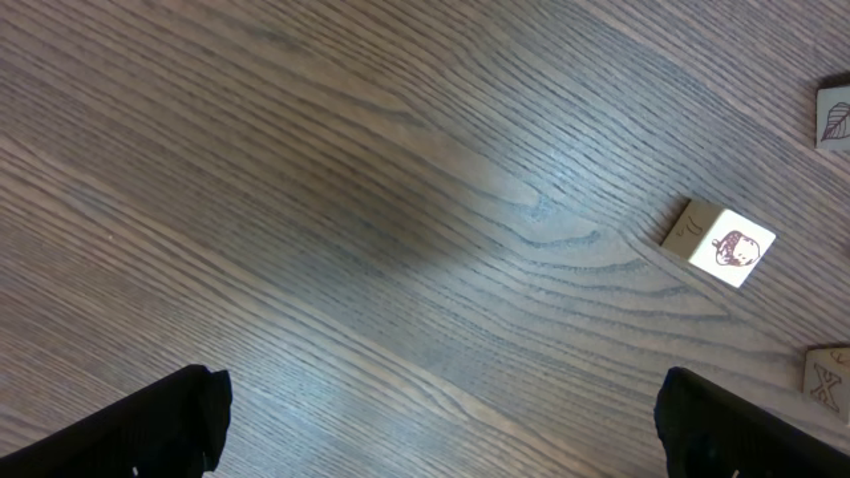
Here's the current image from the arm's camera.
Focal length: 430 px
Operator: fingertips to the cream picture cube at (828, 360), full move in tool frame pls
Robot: right by 22.6cm, then down by 9.5cm, then forward by 11.6cm
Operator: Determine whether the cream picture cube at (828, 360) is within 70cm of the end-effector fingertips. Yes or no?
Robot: yes
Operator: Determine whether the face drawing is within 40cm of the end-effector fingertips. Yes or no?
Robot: yes
